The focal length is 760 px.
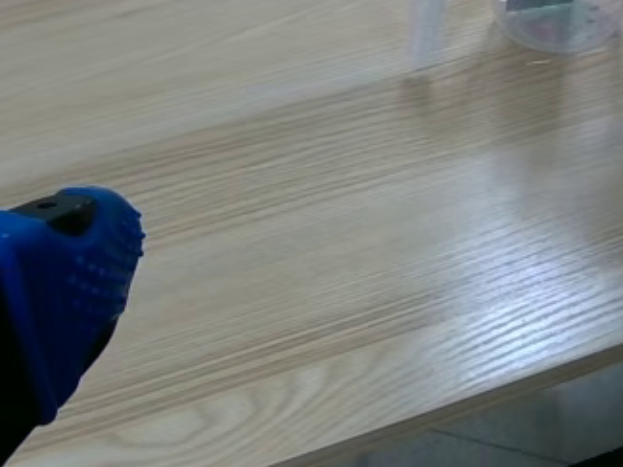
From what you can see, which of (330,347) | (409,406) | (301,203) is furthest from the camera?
(301,203)

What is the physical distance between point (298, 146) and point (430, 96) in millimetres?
79

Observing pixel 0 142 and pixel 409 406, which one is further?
pixel 0 142

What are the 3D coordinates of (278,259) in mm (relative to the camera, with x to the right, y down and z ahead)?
(-15, 12, 354)

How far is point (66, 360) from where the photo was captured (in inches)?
3.95

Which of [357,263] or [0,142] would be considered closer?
[357,263]

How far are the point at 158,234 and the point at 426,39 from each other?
0.18 metres

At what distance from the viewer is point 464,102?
1.323 feet

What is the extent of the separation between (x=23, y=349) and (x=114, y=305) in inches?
0.65

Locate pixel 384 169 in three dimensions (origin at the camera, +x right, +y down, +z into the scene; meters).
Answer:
(0.037, -0.033, 0.380)

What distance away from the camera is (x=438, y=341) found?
1.029ft

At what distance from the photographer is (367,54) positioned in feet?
1.45

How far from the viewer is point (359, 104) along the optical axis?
0.41 meters

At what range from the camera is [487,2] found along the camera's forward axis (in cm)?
45.8

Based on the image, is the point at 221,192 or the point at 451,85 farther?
the point at 451,85

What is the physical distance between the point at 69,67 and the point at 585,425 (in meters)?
0.84

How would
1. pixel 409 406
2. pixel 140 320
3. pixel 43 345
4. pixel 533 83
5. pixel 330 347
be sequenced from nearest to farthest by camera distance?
pixel 43 345
pixel 409 406
pixel 330 347
pixel 140 320
pixel 533 83

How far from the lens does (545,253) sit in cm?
33.2

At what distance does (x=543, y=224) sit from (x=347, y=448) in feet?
0.45

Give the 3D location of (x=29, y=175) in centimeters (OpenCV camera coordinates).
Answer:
(-15.1, -3.2, 41.8)

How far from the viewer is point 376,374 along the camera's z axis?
309 millimetres

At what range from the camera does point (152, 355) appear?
332 mm

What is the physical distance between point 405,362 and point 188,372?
0.297 feet
